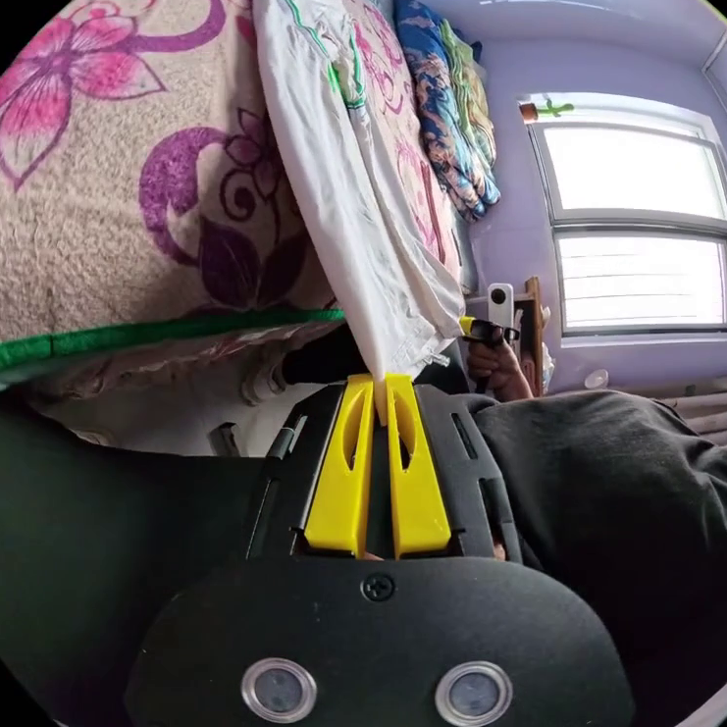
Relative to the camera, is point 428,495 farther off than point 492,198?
no
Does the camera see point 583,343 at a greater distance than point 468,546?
yes
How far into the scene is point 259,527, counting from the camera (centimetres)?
6.3
